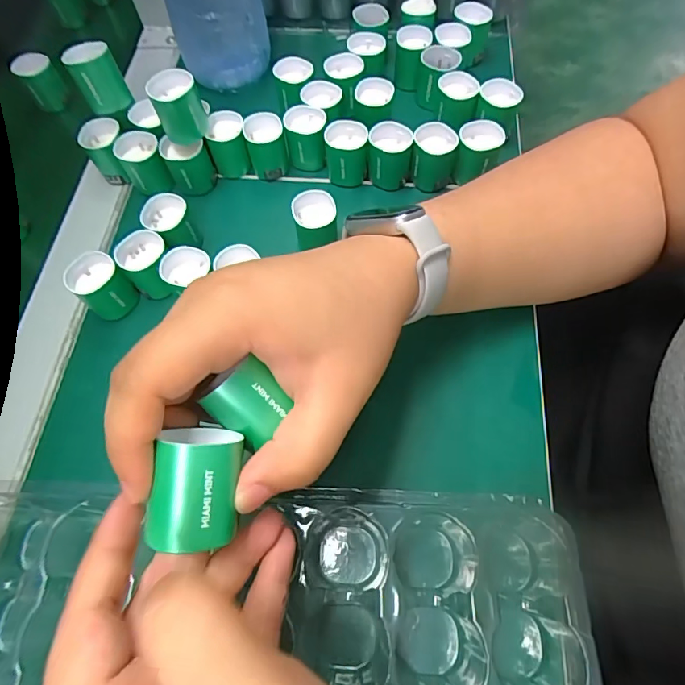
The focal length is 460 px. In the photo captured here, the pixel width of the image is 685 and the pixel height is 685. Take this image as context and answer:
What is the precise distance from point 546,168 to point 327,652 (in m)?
0.273

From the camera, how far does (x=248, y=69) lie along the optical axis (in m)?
0.387

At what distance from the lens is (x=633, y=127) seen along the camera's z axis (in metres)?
0.272

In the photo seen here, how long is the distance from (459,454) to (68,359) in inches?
9.84

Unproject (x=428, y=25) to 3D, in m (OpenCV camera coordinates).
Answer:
(0.069, -0.256, 0.367)

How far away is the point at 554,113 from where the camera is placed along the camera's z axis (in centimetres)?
138.8

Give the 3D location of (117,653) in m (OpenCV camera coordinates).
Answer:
(-0.065, 0.089, 0.131)

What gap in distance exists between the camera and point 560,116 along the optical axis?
1.390 metres

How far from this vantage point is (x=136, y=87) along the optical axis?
1.451 ft

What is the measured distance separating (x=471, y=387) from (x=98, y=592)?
21.0cm

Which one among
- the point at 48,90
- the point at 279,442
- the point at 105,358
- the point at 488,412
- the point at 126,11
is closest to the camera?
the point at 279,442

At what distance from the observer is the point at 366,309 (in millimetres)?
171

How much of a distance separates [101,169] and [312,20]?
246 mm

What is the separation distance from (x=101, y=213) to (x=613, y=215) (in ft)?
1.121

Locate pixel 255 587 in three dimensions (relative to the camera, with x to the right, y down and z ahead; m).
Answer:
(-0.034, 0.095, 0.176)

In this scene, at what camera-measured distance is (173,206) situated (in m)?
0.305

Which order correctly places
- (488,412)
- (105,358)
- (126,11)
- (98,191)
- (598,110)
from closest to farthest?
(488,412) → (105,358) → (98,191) → (126,11) → (598,110)

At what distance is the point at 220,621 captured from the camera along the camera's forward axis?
0.108 meters

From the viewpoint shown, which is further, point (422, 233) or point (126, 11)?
point (126, 11)

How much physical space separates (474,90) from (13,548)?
0.414m

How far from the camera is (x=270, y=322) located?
0.507ft

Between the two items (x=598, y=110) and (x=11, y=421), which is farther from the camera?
(x=598, y=110)

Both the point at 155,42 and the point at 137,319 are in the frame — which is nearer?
the point at 137,319
